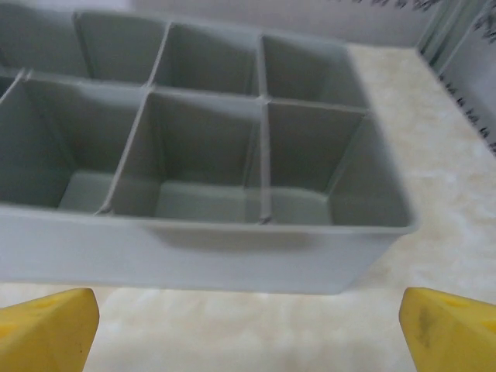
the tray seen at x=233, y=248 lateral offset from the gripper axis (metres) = 0.007 to the left
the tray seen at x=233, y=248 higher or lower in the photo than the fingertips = higher
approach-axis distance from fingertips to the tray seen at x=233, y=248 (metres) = 0.036
